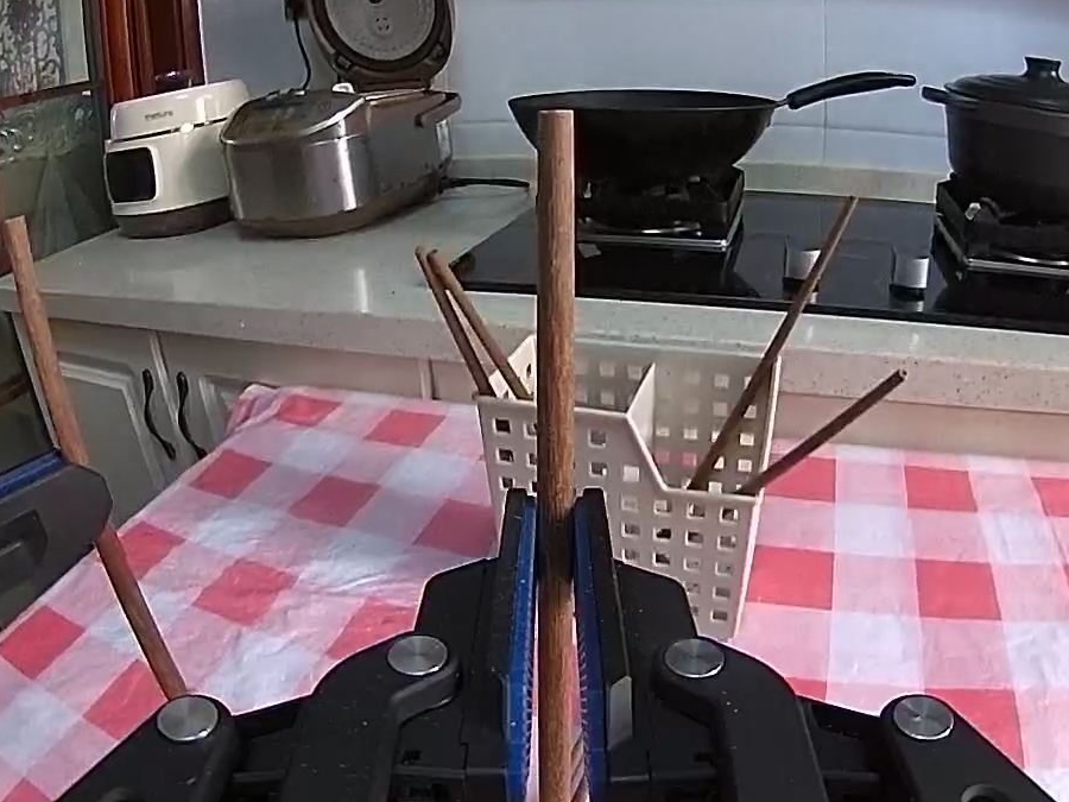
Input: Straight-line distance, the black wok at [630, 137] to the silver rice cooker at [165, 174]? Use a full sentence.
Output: The vector from the black wok at [630, 137] to the silver rice cooker at [165, 174] has a length of 701 mm.
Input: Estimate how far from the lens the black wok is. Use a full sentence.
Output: The distance from the camera to the black wok comes out to 718 mm.
